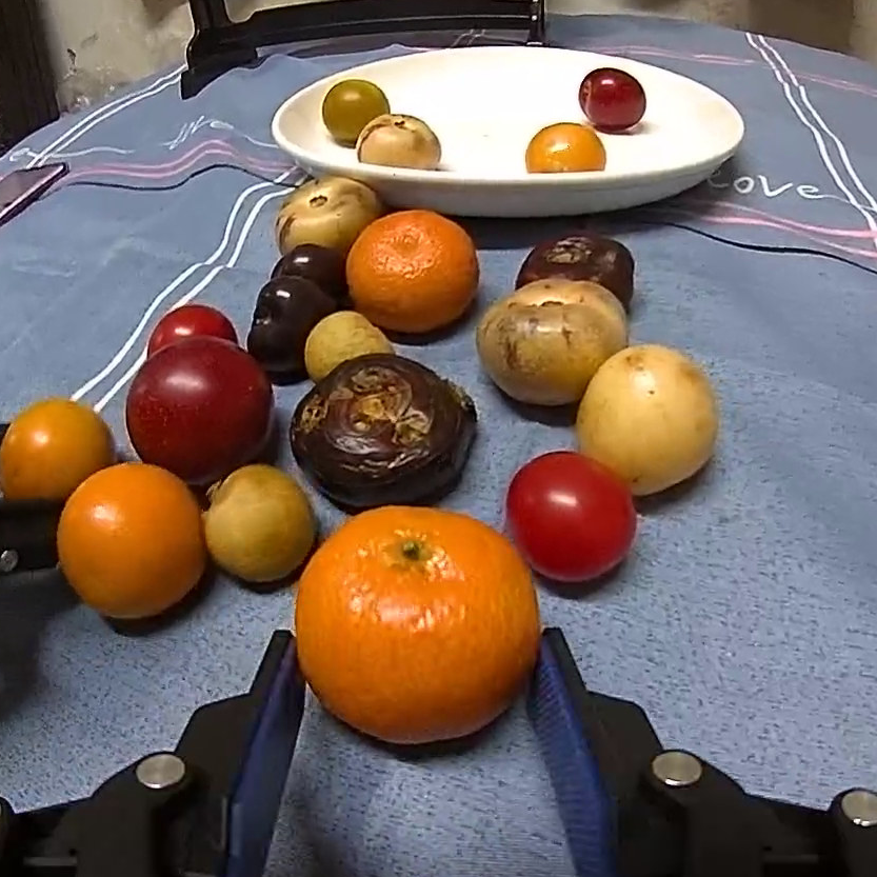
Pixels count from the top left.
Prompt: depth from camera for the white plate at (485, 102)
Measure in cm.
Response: 36.5 centimeters.

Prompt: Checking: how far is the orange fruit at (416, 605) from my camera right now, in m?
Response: 0.101 meters.

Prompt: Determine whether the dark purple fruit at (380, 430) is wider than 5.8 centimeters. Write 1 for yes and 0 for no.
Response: 0

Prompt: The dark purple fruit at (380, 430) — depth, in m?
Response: 0.157 meters.

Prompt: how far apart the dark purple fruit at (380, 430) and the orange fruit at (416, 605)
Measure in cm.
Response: 6.5 centimeters.

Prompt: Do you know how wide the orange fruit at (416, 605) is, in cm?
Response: 4.2 centimeters.

